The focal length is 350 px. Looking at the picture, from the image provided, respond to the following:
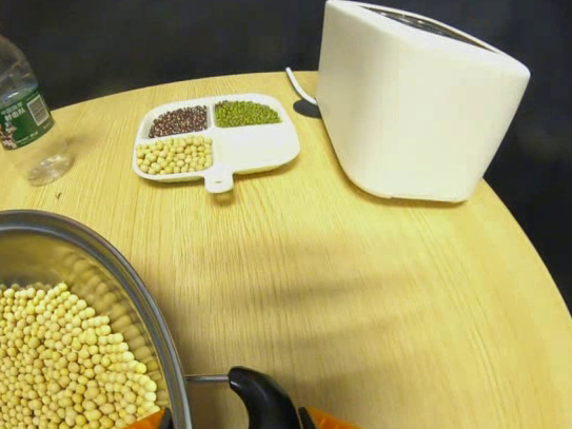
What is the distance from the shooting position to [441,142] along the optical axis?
22.8cm

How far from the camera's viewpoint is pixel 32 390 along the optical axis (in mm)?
134

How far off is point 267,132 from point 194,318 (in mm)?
208

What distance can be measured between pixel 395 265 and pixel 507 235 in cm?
12.5

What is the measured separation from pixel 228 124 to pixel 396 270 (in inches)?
8.69

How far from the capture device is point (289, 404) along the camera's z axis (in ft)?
0.384

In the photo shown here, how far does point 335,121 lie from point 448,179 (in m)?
0.111

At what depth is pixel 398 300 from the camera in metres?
0.206

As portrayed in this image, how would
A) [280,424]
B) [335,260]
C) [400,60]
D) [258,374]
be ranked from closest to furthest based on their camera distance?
[280,424]
[258,374]
[400,60]
[335,260]

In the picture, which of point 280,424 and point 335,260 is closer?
point 280,424

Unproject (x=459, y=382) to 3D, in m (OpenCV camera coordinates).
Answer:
(0.108, 0.100, 0.164)

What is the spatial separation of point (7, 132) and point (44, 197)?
90mm

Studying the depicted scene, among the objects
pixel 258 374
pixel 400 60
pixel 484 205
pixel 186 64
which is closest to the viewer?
pixel 258 374

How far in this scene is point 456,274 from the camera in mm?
224

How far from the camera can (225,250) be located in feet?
0.760

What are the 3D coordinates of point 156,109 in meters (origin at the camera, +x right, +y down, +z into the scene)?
(-0.140, -0.147, 0.371)

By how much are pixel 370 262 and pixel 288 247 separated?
0.186ft

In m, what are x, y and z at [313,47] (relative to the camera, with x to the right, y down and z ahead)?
(0.061, -0.336, 0.548)

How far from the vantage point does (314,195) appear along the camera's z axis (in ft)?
0.909

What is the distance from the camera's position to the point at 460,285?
8.53 inches

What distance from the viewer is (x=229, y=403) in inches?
6.05

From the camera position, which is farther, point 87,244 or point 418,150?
point 418,150

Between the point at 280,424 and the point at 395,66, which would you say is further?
the point at 395,66
